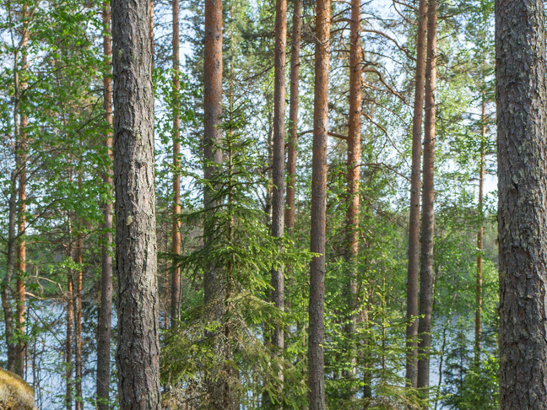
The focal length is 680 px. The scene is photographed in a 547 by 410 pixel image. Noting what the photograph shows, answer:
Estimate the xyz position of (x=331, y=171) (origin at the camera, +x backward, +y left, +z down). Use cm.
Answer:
(-1900, -149, -83)

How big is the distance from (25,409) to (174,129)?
6.27 metres

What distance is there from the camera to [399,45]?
1579cm

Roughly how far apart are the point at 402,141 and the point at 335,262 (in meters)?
6.83

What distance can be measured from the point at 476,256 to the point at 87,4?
2038cm

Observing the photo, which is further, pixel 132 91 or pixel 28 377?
pixel 28 377

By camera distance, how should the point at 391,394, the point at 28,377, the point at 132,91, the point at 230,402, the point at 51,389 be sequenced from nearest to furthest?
the point at 132,91
the point at 230,402
the point at 391,394
the point at 51,389
the point at 28,377

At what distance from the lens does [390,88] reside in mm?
16702

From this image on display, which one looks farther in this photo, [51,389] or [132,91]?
[51,389]

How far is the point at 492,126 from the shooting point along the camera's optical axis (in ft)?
76.6

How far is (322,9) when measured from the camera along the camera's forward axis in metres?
12.7

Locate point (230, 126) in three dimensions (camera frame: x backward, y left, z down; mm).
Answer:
(-8972, 592, -991)

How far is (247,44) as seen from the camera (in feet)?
66.5

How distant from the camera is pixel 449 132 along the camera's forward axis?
68.2 ft

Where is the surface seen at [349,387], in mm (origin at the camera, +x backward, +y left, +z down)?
(-14899, -1650, 4042)

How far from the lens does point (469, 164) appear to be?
26387 mm

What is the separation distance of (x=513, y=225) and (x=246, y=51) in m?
15.2

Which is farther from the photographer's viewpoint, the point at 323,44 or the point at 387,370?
the point at 387,370

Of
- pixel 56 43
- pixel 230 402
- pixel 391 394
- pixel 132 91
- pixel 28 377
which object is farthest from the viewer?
pixel 28 377

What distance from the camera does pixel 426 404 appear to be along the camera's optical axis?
1531 centimetres

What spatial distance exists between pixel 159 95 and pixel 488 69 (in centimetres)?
1081

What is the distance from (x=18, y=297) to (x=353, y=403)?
773 cm

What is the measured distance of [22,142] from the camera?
12460 mm
